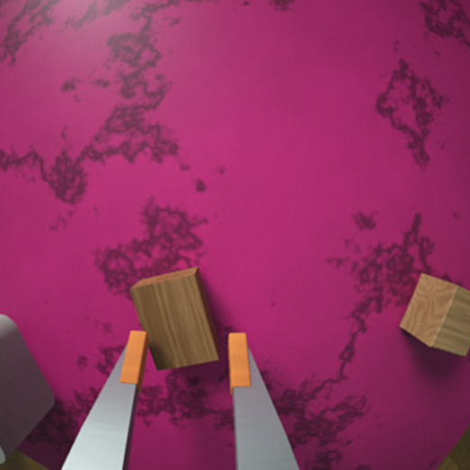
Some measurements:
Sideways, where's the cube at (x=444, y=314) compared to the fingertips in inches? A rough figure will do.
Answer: right 5
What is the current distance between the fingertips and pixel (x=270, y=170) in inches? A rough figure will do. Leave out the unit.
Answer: 4
